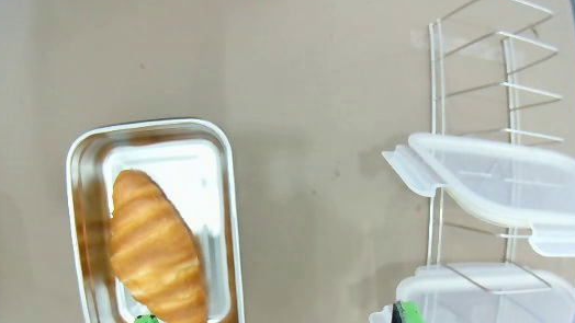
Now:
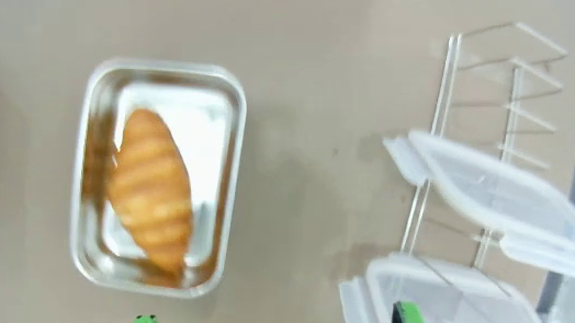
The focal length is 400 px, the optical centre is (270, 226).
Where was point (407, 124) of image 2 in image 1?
[405, 126]
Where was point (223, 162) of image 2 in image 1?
[222, 210]
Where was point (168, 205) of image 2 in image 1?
[175, 267]
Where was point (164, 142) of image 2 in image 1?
[156, 202]
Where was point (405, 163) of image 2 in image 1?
[410, 175]
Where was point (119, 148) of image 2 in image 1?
[112, 217]
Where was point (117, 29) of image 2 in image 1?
[86, 95]
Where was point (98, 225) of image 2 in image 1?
[112, 301]
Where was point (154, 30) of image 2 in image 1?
[122, 88]
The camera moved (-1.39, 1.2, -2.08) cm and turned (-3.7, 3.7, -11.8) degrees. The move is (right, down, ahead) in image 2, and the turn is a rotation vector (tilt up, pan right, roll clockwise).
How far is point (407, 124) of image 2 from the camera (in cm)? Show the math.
Match in image 1: (405, 126)
Lens distortion: too large to triangulate
Estimated depth ~ 35.8 cm
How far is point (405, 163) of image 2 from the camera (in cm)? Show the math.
Match in image 1: (410, 175)
Lens distortion: too large to triangulate
Estimated depth ~ 24.4 cm
